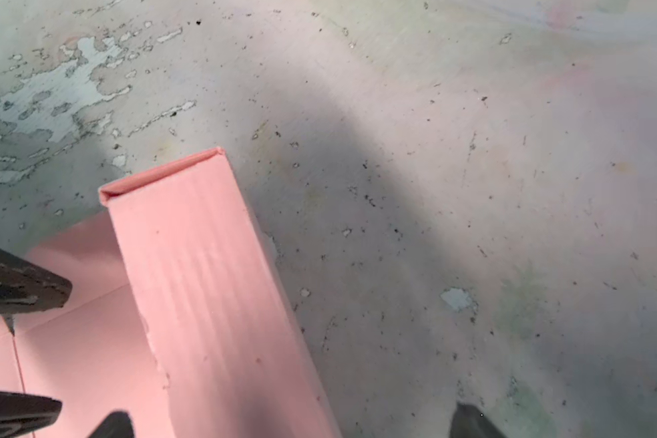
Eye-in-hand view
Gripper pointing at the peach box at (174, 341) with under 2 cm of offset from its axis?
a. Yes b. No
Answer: b.
